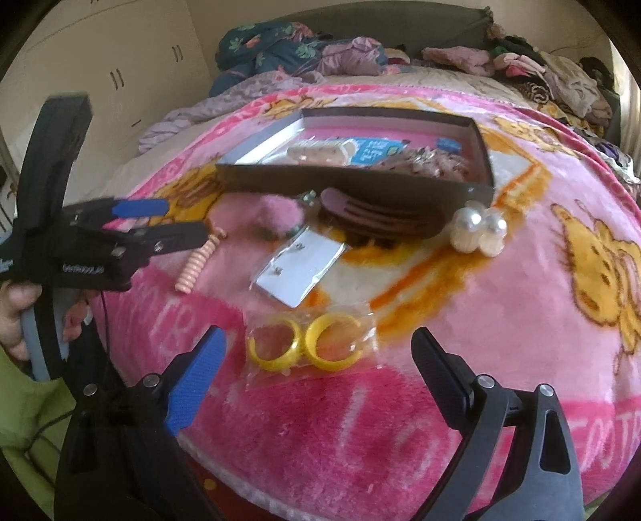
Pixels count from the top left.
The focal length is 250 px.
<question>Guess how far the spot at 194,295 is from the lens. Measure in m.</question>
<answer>approximately 0.197 m</answer>
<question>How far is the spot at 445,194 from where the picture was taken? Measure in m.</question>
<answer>approximately 0.170 m</answer>
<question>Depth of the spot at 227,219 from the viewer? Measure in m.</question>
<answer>approximately 0.251 m</answer>
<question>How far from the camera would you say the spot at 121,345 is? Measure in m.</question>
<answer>approximately 0.192 m</answer>
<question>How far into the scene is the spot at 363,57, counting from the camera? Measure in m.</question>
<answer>approximately 0.886 m</answer>
